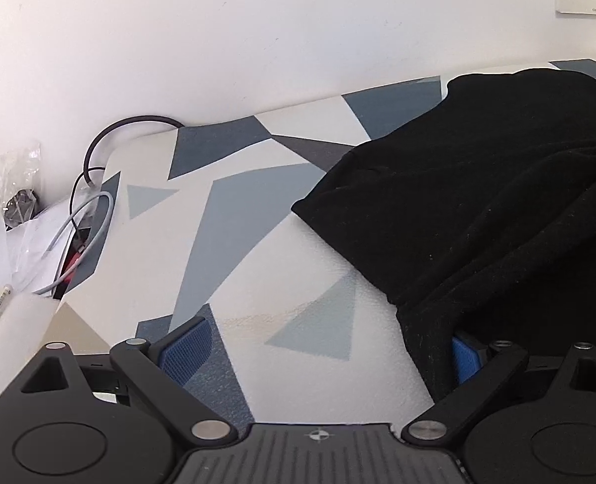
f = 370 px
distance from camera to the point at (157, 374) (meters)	0.082
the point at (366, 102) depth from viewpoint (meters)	0.336
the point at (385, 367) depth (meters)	0.157
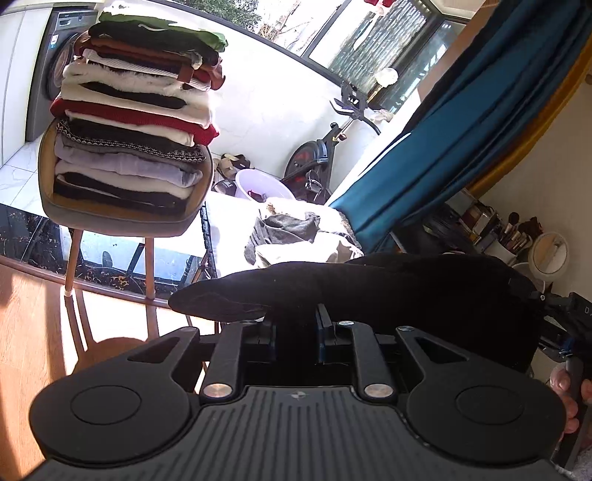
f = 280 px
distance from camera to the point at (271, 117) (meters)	2.058
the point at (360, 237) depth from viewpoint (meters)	1.007
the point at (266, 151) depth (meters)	2.261
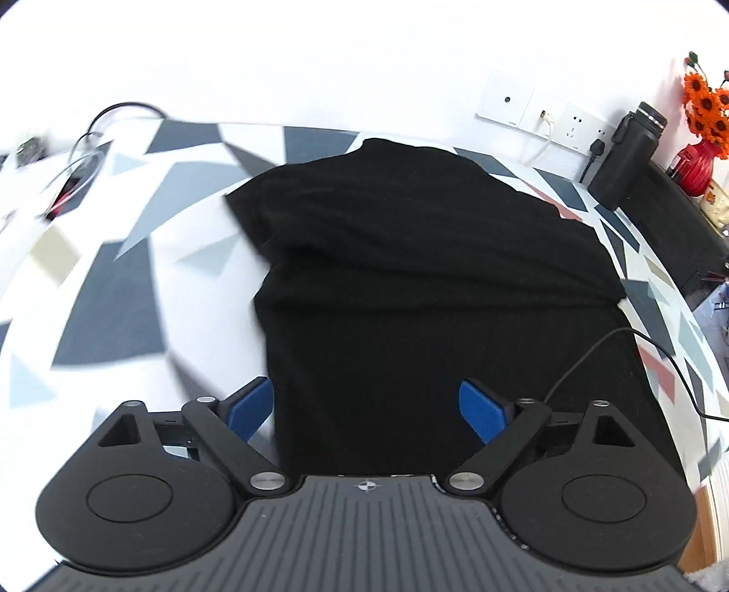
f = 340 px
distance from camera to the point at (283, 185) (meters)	0.310
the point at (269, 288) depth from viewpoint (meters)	0.231
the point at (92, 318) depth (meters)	0.201
